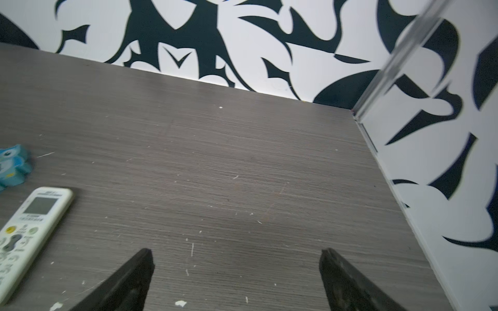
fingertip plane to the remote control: 5 in
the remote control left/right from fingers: 11 in to the left
